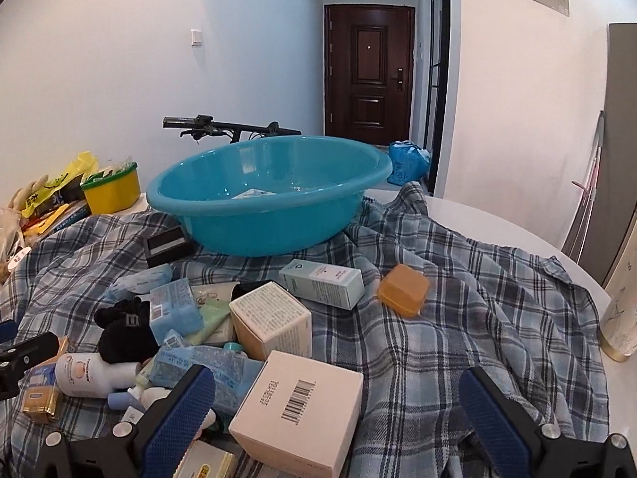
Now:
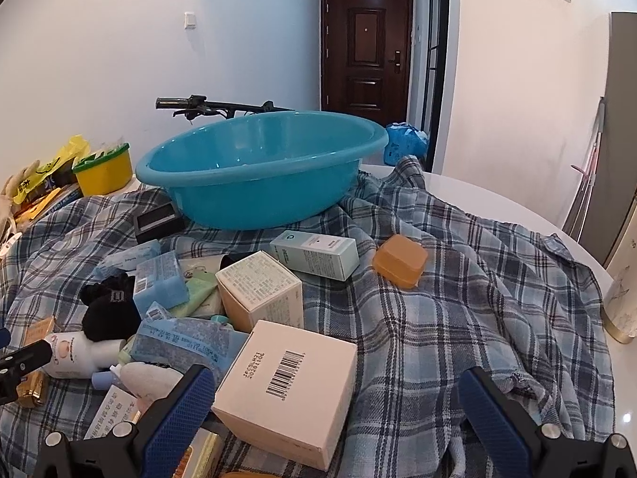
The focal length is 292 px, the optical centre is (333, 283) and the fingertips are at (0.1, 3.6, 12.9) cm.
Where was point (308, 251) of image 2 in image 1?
[316, 281]
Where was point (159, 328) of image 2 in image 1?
[178, 356]
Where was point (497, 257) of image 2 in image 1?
[496, 283]
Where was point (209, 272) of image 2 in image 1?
[221, 299]
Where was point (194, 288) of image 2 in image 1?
[207, 316]
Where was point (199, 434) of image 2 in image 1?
[216, 454]
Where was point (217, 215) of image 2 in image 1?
[226, 241]
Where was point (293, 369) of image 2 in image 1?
[305, 397]
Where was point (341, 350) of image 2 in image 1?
[348, 379]
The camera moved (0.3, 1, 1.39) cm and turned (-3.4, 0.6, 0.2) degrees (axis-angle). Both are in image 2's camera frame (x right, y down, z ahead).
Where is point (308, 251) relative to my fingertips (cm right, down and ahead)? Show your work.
Match in image 1: (316, 281)
Lens distortion: small
Without the rotation = (316, 281) rotated by (3.4, -0.6, -0.2) degrees = (313, 264)
Parallax in y = 264 - 251 = 13 px
Pixels from centre = 264 - 283 = -19 px
Depth = (focal length * move down - pixels from centre * move ahead) / parallax = (292 * 1 - (-19) * 1.39) / 13 = (292 - (-26.41)) / 13 = 318.41 / 13 = 24.5 cm
Right of the camera = (x - centre x) * depth / focal length = (308 - 333) * 24.5 / 292 = -2.1 cm
Down from the camera = (y - centre y) * depth / focal length = (251 - 283) * 24.5 / 292 = -2.7 cm
Offset = (right, down, depth) - fingertips = (-2.1, -2.7, 24.5) - (0.1, 3.6, 12.9) = (-2.2, -6.3, 11.6) cm
If I closed now, would that point be between the fingertips? no
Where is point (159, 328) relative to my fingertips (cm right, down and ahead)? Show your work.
Match in image 1: (178, 356)
Lens distortion: too large to triangulate
Estimated depth ≈ 15.3 cm
Right of the camera ≈ -10.6 cm
Down from the camera ≈ 2.7 cm
Offset = (right, down, depth) - fingertips = (-10.6, 2.7, 15.3) - (0.1, 3.6, 12.9) = (-10.7, -0.9, 2.4) cm
If I closed now, would that point be between the fingertips? no
